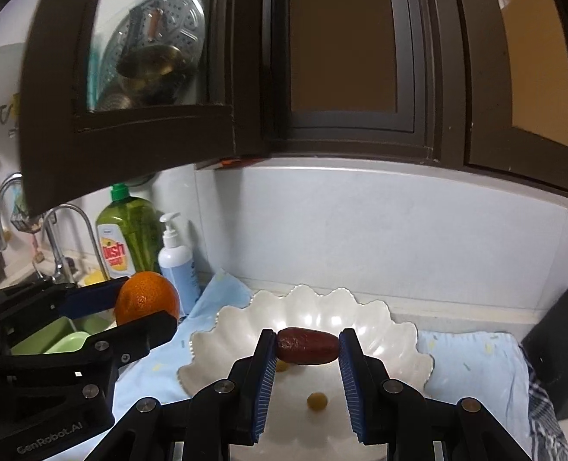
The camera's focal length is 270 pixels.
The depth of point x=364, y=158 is 0.385 metres.
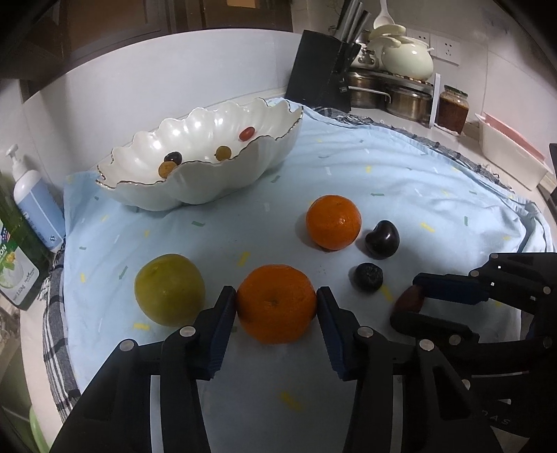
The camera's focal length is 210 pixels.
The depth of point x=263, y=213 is 0.203 metres.
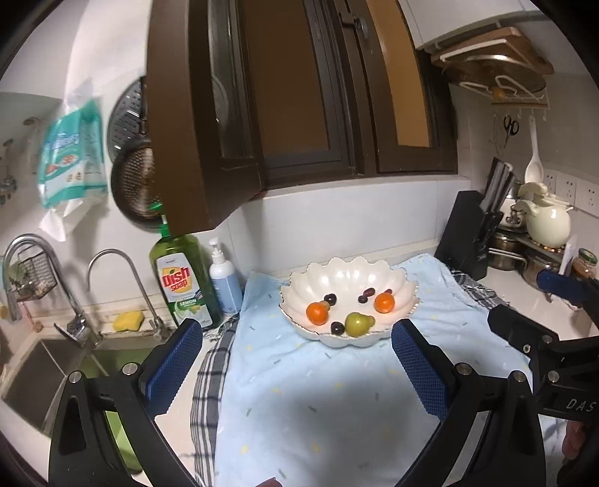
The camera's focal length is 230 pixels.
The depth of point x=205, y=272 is 0.455 metres.
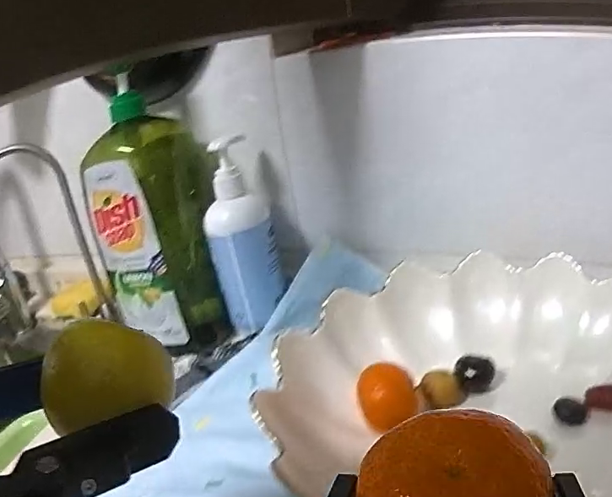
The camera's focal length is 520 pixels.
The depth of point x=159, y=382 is 0.156 metres.
